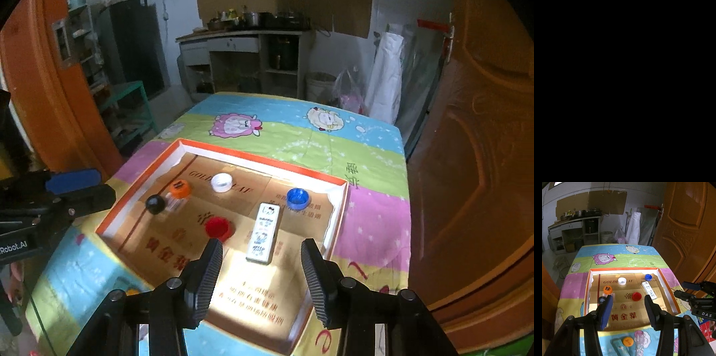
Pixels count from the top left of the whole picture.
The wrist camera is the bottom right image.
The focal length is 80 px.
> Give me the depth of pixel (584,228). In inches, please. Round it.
Its depth is about 52 inches.
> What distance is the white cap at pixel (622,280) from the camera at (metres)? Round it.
Approximately 0.30 metres.
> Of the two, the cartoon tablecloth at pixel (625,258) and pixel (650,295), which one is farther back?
The cartoon tablecloth at pixel (625,258), I'd say.
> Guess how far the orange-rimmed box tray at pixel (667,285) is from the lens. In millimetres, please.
Around 300 millimetres.
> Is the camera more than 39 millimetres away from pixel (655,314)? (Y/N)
Y
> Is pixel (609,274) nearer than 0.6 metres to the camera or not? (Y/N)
Y
